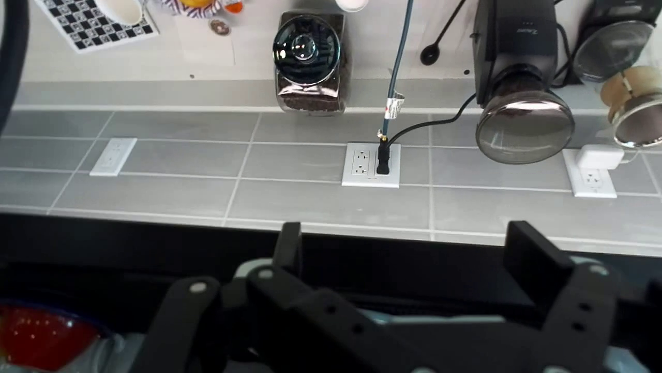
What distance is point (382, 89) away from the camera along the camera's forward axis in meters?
0.832

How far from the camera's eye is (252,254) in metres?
0.323

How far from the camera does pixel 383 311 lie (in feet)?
1.008

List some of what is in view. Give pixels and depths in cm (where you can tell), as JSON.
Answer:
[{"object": "red bowl", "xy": [46, 334], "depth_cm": 39.5}, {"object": "plate", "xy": [476, 318]}]

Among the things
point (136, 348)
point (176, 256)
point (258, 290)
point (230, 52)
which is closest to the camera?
point (258, 290)

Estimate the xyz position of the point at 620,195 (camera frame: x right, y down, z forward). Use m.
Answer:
(0.466, 0.011, 0.617)

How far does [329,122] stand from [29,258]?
1.779 feet

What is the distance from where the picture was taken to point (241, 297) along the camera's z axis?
0.370ft

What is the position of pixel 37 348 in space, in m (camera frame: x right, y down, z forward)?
(-0.308, 0.166, 0.395)

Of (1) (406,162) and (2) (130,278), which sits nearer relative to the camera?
(2) (130,278)

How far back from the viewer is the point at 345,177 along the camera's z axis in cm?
68.1

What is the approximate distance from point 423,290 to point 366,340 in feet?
0.706

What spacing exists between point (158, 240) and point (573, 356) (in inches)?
13.10

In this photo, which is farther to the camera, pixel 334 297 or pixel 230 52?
pixel 230 52

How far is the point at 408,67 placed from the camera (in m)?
0.828

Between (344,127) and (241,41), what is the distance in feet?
0.909

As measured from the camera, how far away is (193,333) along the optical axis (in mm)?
89

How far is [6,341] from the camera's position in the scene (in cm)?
39.5
